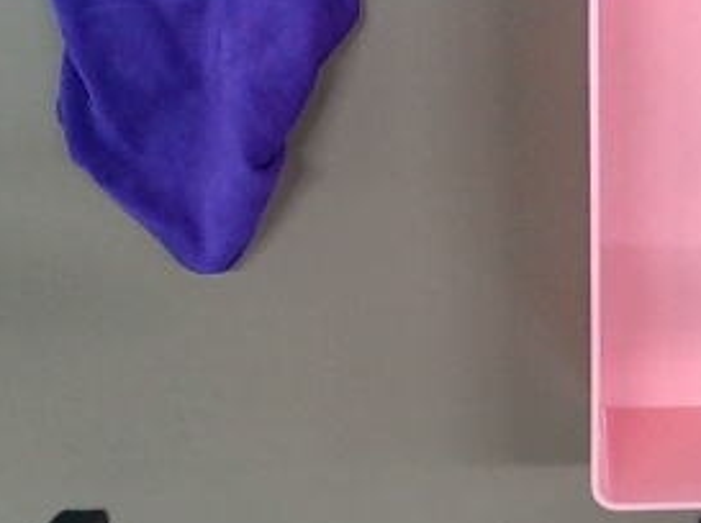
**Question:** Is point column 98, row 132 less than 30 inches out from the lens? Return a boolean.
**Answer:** true

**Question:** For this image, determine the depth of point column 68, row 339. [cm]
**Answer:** approximately 66.9 centimetres

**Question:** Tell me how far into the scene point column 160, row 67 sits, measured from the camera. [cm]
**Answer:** approximately 59.2 centimetres

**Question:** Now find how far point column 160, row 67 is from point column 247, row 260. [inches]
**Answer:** approximately 5.1 inches

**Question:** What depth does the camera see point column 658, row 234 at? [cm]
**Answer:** approximately 58.1 centimetres

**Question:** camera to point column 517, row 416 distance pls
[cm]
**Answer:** approximately 64.0 centimetres

